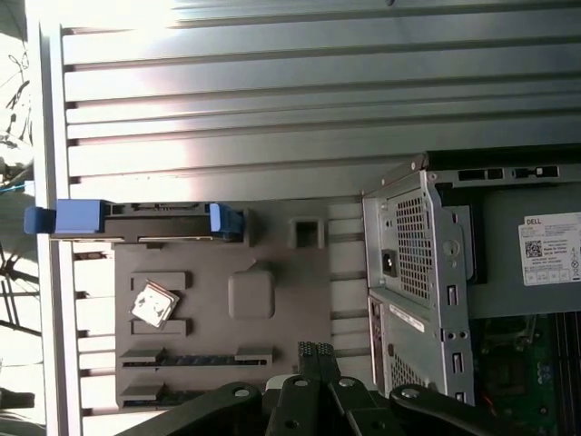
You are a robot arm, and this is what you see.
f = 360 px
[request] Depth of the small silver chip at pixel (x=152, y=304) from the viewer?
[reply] I'd estimate 34.9 cm.
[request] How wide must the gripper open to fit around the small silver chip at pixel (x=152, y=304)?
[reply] I'd estimate 3.7 cm.
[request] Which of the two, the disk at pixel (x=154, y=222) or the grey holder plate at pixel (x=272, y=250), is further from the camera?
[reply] The grey holder plate is the farther one.
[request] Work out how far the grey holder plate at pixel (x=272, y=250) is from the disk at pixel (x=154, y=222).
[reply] Somewhere around 16.6 cm.
